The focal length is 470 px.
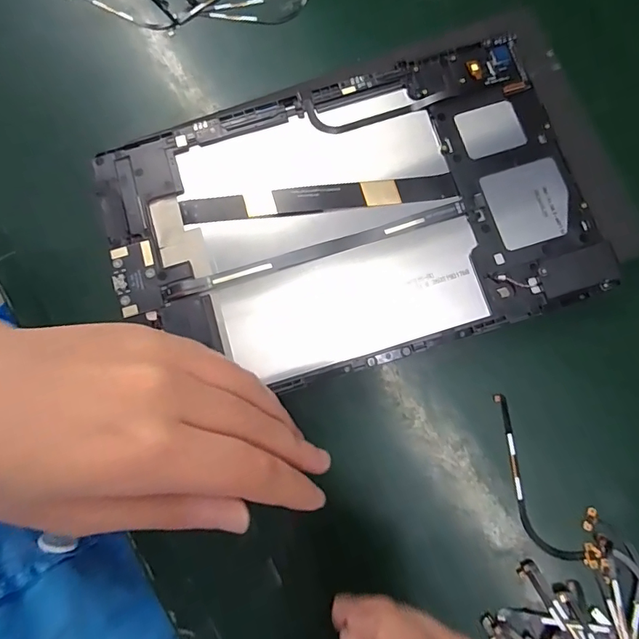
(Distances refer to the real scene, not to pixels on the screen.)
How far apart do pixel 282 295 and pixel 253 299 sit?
15 millimetres

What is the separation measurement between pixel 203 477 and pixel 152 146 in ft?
0.587

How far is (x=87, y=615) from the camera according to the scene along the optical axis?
250mm

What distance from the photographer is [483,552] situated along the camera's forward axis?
0.245m

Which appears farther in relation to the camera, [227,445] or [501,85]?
[501,85]

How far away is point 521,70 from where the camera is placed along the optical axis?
0.793 feet

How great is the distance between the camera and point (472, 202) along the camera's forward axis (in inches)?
9.34

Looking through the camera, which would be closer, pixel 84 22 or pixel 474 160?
pixel 474 160

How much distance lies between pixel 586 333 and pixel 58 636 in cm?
29.9

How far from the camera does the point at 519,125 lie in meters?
0.242

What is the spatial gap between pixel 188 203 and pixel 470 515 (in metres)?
0.215

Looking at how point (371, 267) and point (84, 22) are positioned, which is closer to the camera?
point (371, 267)

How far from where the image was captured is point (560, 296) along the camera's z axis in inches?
9.04

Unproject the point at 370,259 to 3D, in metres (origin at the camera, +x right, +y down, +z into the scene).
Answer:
(0.026, -0.032, 0.238)

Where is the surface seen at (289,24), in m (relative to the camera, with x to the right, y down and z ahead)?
(-0.019, -0.191, 0.284)

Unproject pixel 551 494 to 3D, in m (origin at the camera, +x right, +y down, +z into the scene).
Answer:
(0.116, 0.085, 0.245)

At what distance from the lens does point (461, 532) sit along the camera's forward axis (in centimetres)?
24.6

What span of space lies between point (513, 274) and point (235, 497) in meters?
0.163

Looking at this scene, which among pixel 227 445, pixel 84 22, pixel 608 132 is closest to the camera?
pixel 227 445

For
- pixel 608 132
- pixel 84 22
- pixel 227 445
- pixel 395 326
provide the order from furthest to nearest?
pixel 84 22
pixel 608 132
pixel 395 326
pixel 227 445

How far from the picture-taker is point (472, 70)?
9.53 inches

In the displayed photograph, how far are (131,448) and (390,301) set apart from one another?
137 millimetres

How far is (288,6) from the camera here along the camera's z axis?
28.2 cm
